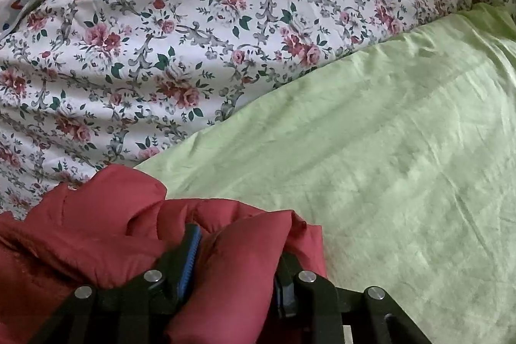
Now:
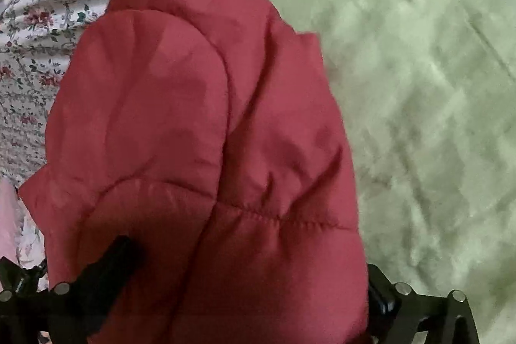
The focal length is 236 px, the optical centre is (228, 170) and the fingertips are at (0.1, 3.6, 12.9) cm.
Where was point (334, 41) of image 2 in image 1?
[329, 224]
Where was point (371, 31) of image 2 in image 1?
[366, 215]
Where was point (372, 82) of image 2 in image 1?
[361, 274]
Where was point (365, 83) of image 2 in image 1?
[355, 275]
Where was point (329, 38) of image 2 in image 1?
[324, 220]
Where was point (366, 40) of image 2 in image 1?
[361, 226]
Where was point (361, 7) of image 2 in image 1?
[359, 183]
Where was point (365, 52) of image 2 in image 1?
[358, 241]
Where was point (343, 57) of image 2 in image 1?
[336, 245]
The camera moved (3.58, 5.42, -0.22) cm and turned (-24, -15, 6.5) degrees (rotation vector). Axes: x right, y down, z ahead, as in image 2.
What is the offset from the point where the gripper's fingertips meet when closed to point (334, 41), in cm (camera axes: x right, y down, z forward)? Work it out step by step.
In image 1: (329, 224)
Lens distortion: too large to triangulate
Depth: about 13.0 cm
Right of the camera: about 7.1 cm
Down from the camera: about -8.7 cm
From the fingertips = (right, down, depth) - fingertips = (7.1, -8.7, 13.0) - (0.1, 3.6, 12.9) = (7.0, -12.3, 0.1) cm
Between the fingers? no
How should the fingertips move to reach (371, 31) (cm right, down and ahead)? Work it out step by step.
In image 1: (366, 215)
Lens distortion: too large to triangulate
Depth: about 11.2 cm
Right of the camera: about 9.1 cm
Down from the camera: about -8.9 cm
From the fingertips = (right, down, depth) - fingertips = (9.1, -8.9, 11.2) - (0.1, 3.6, 12.9) = (9.0, -12.5, -1.7) cm
Between the fingers? no
